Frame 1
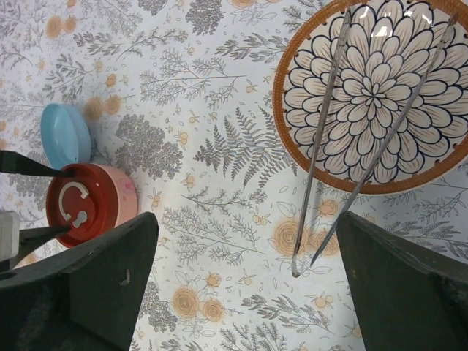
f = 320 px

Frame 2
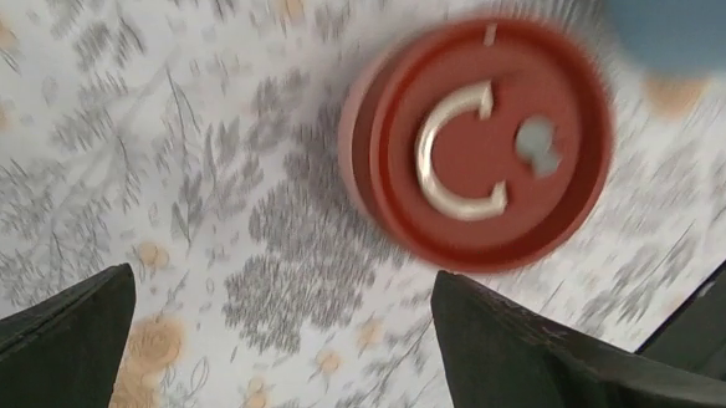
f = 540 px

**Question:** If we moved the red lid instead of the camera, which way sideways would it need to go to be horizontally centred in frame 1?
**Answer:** right

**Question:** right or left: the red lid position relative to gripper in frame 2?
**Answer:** right

